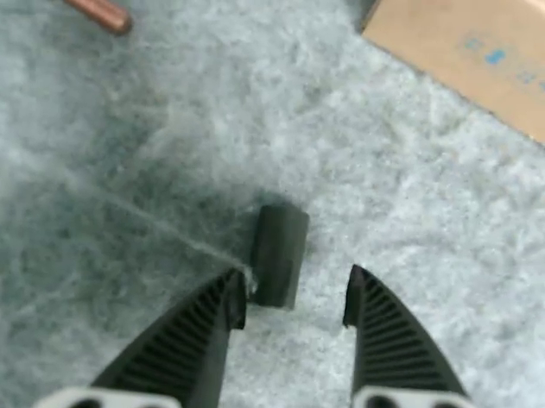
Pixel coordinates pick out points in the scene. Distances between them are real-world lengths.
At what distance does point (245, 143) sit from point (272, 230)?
0.119ft

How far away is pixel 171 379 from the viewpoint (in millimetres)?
81

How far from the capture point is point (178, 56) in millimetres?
149

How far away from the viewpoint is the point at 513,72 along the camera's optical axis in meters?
0.14

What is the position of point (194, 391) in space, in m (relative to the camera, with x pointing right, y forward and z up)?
(-0.016, 0.080, -0.038)

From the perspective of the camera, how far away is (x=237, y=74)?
0.495 ft

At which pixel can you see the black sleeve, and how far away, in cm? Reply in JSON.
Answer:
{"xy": [280, 254], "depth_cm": 12.9}

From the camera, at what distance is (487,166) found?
0.522 ft

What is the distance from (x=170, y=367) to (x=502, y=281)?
13.0 centimetres

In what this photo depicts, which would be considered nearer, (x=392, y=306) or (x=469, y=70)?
(x=392, y=306)

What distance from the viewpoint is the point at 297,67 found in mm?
155

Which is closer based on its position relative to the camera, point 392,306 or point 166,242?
point 392,306

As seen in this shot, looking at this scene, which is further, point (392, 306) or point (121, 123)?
point (121, 123)

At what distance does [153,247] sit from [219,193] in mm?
30

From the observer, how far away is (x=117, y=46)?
146 mm

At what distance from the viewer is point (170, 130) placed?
0.468ft

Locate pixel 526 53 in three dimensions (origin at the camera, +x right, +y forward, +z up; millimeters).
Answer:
(86, 130, 51)

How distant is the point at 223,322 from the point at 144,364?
1.08 inches
